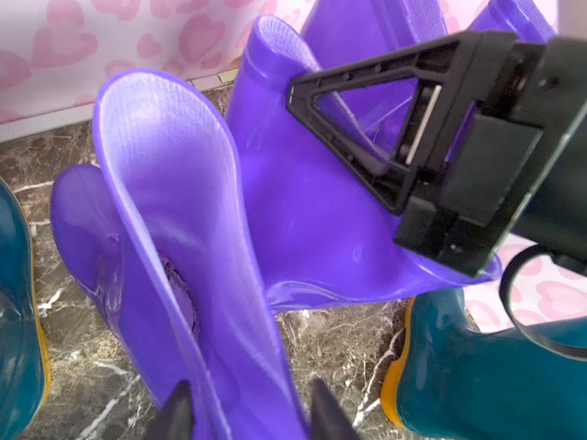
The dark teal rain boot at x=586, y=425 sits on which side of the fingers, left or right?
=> right
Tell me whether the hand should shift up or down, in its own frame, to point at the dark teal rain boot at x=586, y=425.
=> down
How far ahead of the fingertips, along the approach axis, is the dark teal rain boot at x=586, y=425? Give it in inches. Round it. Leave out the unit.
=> 3
